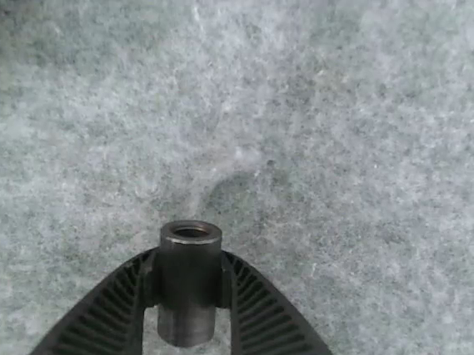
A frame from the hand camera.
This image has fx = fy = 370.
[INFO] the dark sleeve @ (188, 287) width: 0.8 in
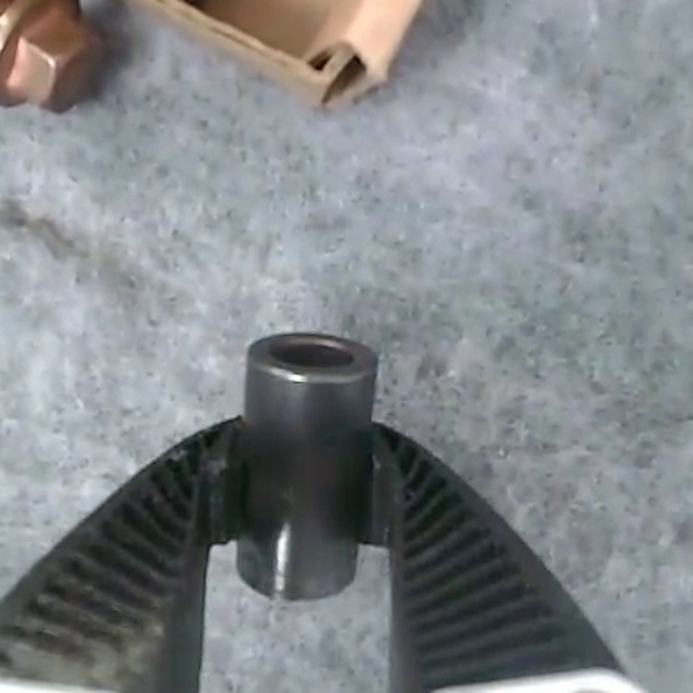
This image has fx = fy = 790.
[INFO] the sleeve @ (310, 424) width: 0.8 in
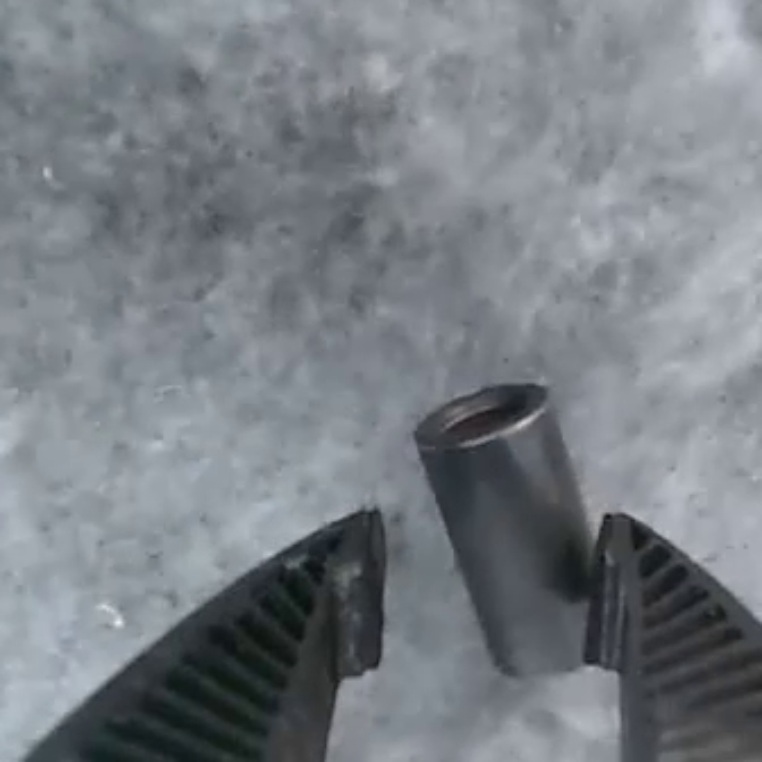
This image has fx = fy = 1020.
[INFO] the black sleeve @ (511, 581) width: 0.7 in
